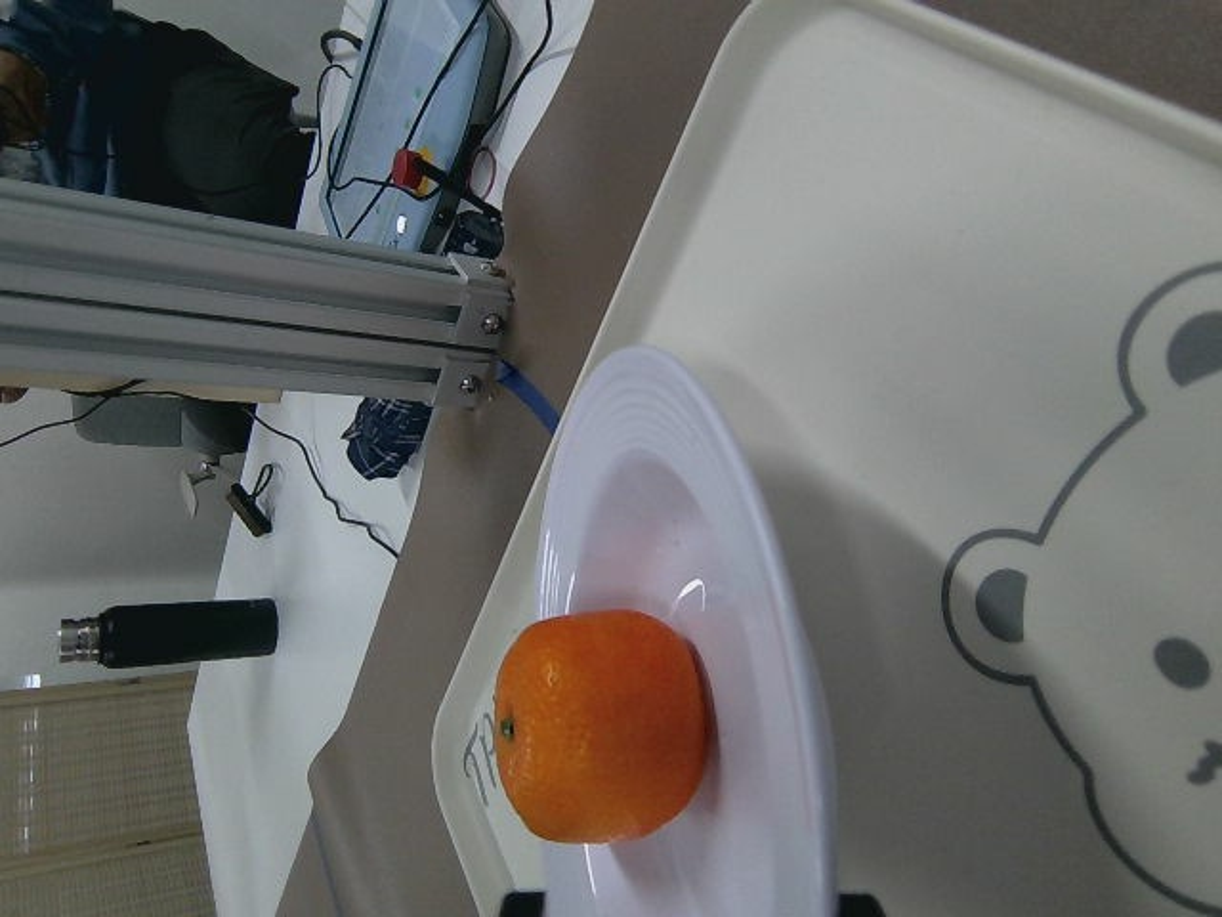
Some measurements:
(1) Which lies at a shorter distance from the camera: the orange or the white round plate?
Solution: the orange
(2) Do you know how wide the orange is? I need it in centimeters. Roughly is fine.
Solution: 6 cm
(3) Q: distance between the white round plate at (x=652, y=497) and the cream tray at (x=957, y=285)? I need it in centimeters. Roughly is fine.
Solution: 10 cm
